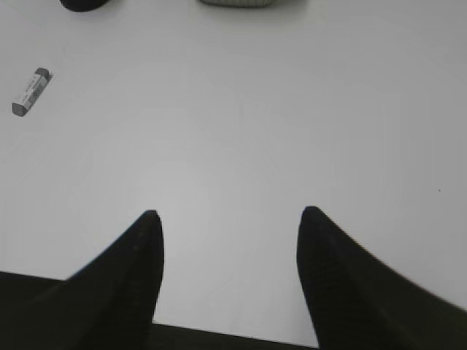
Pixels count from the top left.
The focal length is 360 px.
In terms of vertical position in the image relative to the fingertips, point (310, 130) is further up.
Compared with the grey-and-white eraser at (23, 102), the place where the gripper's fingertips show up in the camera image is lower.
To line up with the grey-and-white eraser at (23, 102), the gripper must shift left.
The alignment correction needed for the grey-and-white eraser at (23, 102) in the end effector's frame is 23.5 centimetres to the left and 3.7 centimetres down.
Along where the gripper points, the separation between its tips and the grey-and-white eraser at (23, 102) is 31.7 centimetres.
